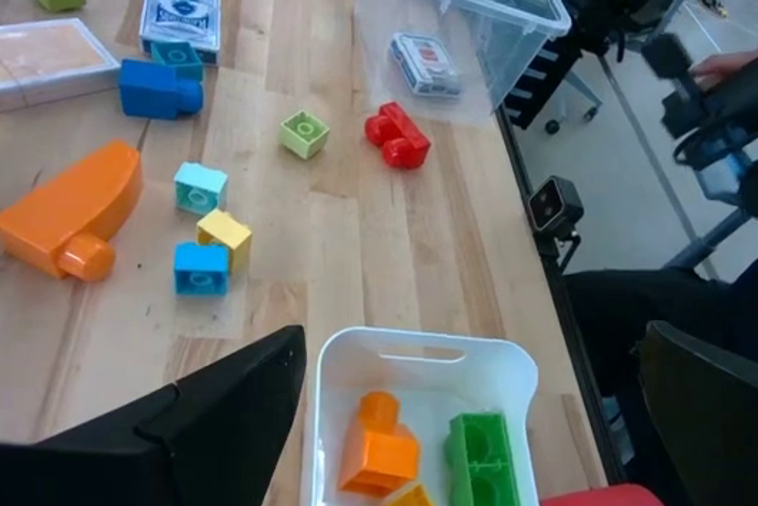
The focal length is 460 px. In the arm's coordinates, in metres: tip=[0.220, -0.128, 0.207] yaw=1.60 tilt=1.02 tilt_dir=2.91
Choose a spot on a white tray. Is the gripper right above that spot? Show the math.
White tray: pixel (424, 350)
Spot straight below the gripper: (305, 490)
Offset right in the picture ≈ 0.056 m
Offset up in the picture ≈ 0.079 m
Picture right, in the arm's axes = (cos(yaw), sin(yaw)) = (cos(1.60), sin(1.60)) = (-0.029, 1.000)
Picture up, in the arm's axes = (-sin(yaw), cos(yaw)) = (-1.000, -0.029)
Move = offset right * picture right + offset up * picture up = 0.056 * (-0.029, 1.000) + 0.079 * (-1.000, -0.029) = (-0.081, 0.054) m
Target = tip + move = (0.220, -0.128) + (-0.081, 0.054) = (0.139, -0.074) m
Length of the move = sqrt((-0.081)^2 + 0.054^2) = 0.097 m
Lined up (within 0.02 m)? 0.097 >= 0.02, so no
